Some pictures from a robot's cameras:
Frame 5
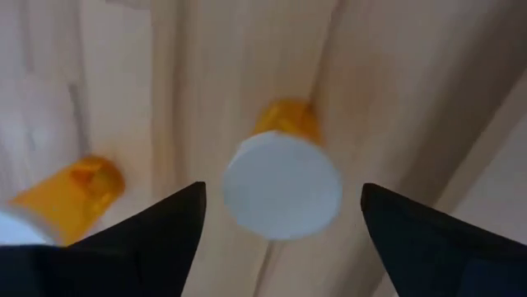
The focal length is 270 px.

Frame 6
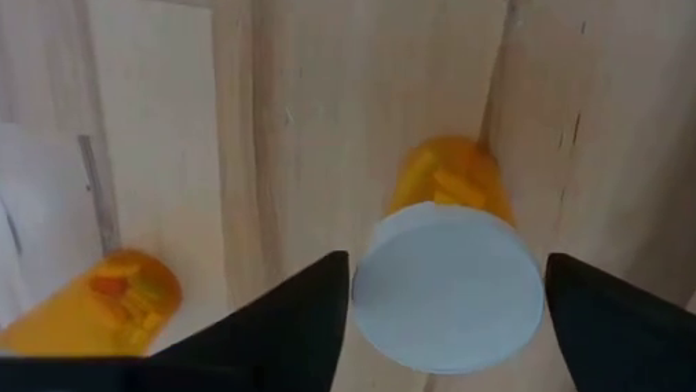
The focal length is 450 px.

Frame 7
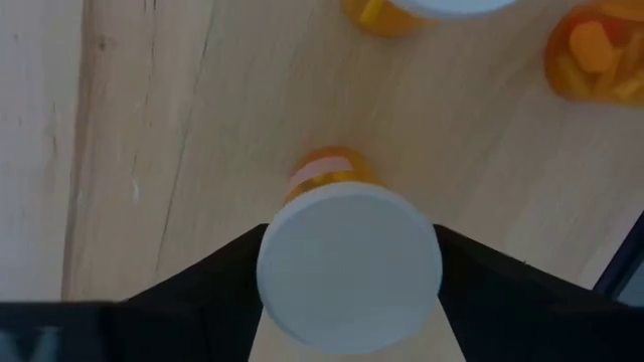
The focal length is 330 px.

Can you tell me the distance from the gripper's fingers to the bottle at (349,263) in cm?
3.2 cm
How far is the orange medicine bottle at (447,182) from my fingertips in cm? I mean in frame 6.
3.7 cm
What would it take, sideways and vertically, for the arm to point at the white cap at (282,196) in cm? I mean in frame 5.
0.3 cm to the left, 0.5 cm up
